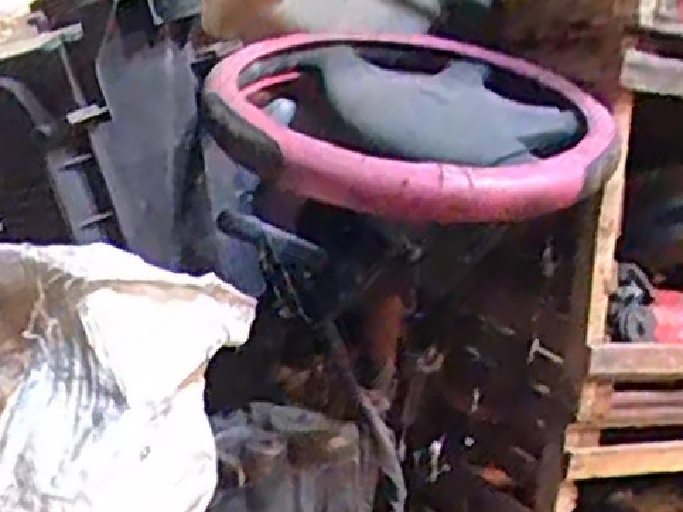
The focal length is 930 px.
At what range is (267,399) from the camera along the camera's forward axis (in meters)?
0.944

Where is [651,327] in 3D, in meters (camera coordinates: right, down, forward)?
(0.332, 0.077, 0.998)

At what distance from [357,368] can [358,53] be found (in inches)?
12.73

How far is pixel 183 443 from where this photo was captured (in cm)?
76.1

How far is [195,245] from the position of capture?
809mm

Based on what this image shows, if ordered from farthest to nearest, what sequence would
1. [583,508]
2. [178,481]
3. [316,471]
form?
[583,508] → [316,471] → [178,481]

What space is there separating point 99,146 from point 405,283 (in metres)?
0.310

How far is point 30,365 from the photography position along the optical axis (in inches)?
25.51

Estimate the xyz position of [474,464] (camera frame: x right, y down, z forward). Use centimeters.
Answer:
(15.0, 23.5, 105.2)

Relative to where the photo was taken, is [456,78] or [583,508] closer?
[456,78]

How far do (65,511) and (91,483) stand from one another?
0.086 ft

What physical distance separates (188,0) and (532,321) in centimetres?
44.0

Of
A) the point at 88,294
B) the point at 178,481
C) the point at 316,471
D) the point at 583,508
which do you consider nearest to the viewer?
the point at 88,294

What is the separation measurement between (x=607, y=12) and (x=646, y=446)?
453mm

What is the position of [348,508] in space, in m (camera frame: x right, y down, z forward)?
(0.007, 0.246, 0.909)

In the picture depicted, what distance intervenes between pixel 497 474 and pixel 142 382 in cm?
51.5

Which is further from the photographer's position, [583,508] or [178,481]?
[583,508]

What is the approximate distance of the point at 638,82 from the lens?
0.845 meters

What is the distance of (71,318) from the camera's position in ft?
2.090

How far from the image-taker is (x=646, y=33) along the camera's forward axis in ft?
2.722

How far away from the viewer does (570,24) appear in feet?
3.074

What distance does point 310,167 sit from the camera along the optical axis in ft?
2.308

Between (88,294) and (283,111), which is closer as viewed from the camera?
(88,294)
